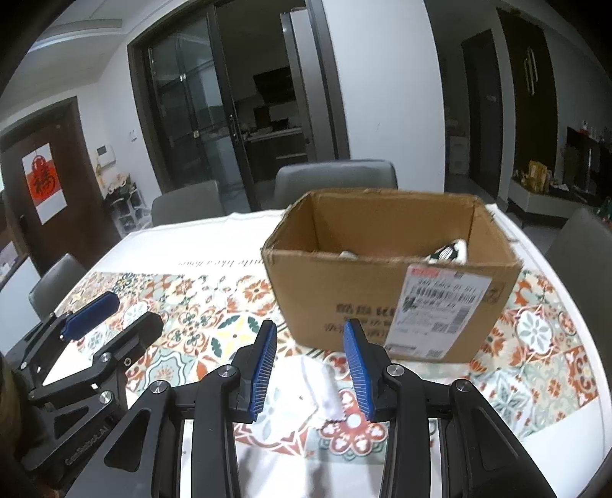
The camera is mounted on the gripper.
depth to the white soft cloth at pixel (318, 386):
226 mm
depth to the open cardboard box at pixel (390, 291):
184 mm
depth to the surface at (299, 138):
2945 mm
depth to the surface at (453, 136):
2475 mm
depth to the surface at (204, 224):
705 mm
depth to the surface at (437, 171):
1199 mm
